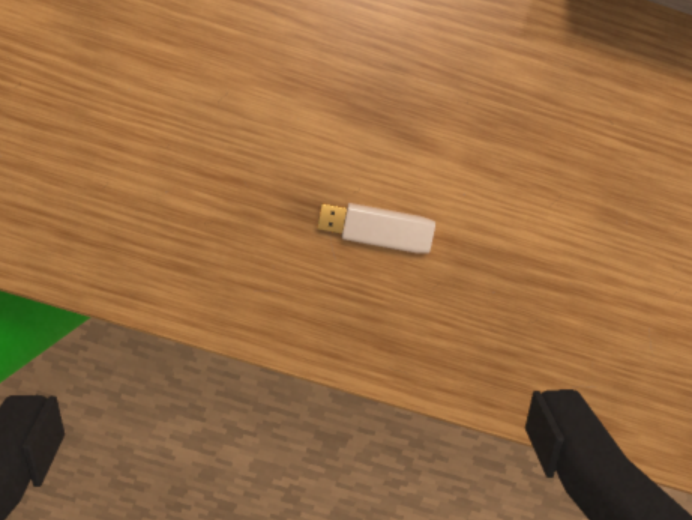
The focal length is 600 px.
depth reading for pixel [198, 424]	121.0cm
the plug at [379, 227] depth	27.4cm
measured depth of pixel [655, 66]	27.4cm
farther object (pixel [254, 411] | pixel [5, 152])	Pixel [254, 411]
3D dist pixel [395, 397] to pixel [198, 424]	99.8cm
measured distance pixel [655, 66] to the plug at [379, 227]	14.7cm
